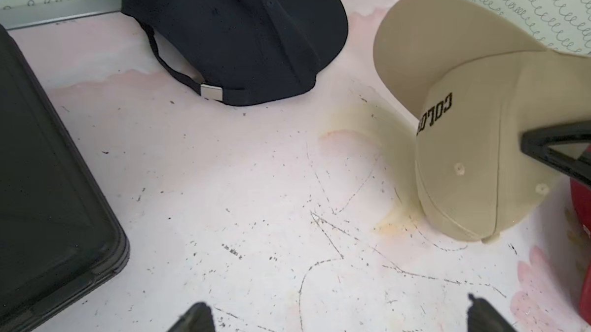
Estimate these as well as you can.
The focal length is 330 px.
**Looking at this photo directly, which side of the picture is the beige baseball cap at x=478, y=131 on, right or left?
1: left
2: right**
2: right

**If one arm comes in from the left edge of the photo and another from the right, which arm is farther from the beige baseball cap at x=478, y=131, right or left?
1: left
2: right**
1: left

